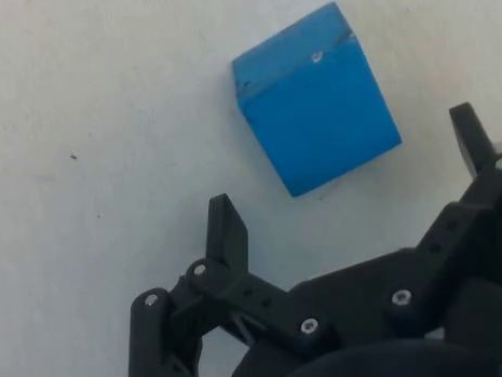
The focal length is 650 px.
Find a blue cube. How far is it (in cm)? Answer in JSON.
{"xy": [316, 97], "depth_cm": 24.8}
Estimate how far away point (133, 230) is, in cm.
33.3
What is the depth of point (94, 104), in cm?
29.4
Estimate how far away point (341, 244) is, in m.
0.348
